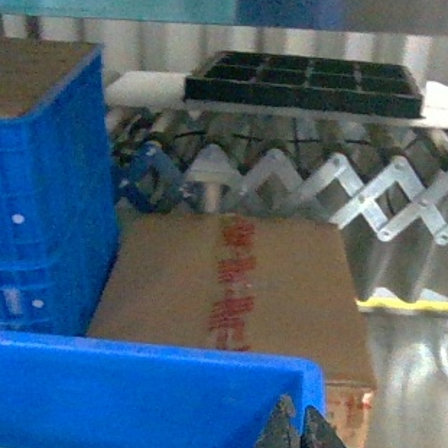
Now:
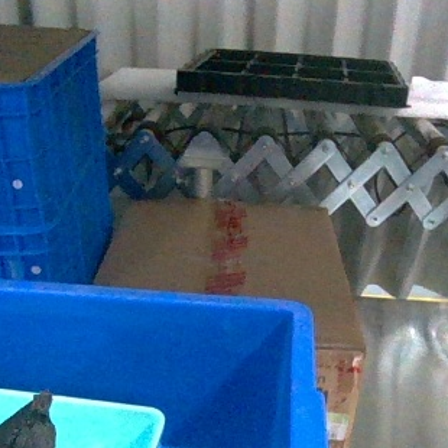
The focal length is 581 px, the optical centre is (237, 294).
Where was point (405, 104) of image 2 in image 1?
[419, 115]
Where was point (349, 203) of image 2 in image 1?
[359, 217]
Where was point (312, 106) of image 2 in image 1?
[323, 115]
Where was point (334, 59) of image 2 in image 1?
[346, 64]
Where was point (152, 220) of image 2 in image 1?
[158, 236]
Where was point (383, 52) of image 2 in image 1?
[397, 54]
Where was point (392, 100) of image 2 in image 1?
[406, 111]
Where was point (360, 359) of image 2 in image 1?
[370, 393]
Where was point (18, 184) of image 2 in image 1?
[18, 219]
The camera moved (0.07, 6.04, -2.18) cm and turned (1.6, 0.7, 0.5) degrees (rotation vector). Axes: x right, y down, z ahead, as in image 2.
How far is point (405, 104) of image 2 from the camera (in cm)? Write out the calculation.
In image 1: (419, 115)
Lens distortion: small
With the camera's turn undone = (419, 115) rotated by (-1.6, -0.7, -0.5) degrees = (408, 132)
Disparity in y = 132 - 104 = 28 px
Pixels from centre = 132 - 294 = -162 px
Depth = (focal length * move down - pixels from centre * move ahead) / disparity = (581 * 6.04 - (-162) * (-2.18)) / 28 = (3509.24 - 353.16) / 28 = 3156.08 / 28 = 112.7 cm
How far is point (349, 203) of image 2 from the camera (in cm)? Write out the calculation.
In image 1: (359, 217)
Lens distortion: small
With the camera's turn undone = (359, 217) rotated by (-1.6, -0.7, -0.5) degrees = (351, 233)
Disparity in y = 233 - 203 = 30 px
Pixels from centre = 233 - 294 = -61 px
Depth = (focal length * move down - pixels from centre * move ahead) / disparity = (581 * 6.04 - (-61) * (-2.18)) / 30 = (3509.24 - 132.98) / 30 = 3376.26 / 30 = 112.5 cm
